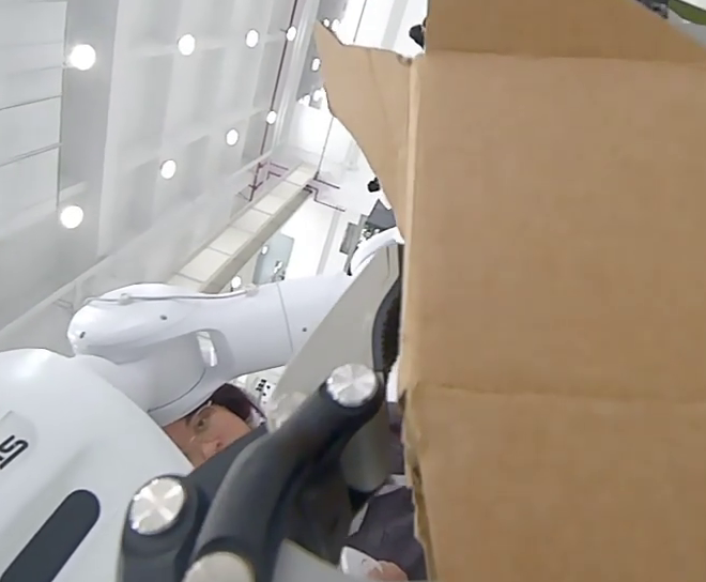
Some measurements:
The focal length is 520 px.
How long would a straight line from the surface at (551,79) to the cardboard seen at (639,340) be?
61 millimetres
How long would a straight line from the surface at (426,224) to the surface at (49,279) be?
6278 millimetres
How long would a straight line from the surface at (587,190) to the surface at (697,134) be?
30 millimetres
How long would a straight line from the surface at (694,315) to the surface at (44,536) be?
353 millimetres
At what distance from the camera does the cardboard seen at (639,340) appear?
70 millimetres
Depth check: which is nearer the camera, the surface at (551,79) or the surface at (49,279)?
The surface at (551,79)
